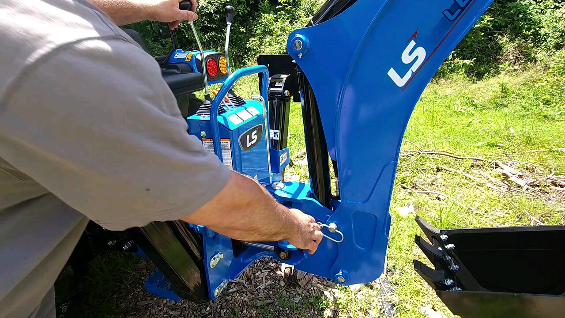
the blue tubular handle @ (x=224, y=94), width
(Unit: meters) The blue tubular handle @ (x=224, y=94): about 0.252 m.
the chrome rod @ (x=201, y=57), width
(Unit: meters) The chrome rod @ (x=201, y=57): about 0.011 m.
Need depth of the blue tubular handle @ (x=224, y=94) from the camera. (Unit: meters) 1.231 m.
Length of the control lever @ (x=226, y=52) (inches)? close to 14.6 in
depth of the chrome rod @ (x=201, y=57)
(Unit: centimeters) I'd estimate 121.7 cm.
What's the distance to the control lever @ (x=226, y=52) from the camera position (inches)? It's 53.0 in away.
